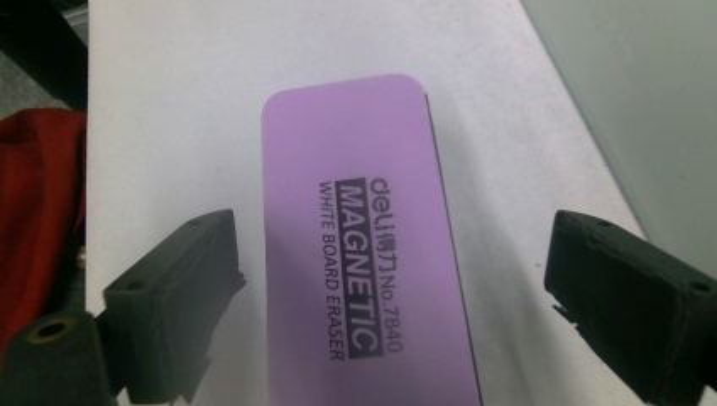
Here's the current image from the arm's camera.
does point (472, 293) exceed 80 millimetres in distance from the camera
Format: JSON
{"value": true}
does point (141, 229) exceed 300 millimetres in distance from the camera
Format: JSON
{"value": false}
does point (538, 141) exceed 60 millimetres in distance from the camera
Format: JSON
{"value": true}
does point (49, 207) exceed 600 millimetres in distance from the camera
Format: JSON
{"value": false}
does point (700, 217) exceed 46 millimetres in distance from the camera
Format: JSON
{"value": true}
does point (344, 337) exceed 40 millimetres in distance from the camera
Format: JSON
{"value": true}
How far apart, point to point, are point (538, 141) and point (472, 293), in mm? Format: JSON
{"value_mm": 60}
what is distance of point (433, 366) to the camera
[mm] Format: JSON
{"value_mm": 86}
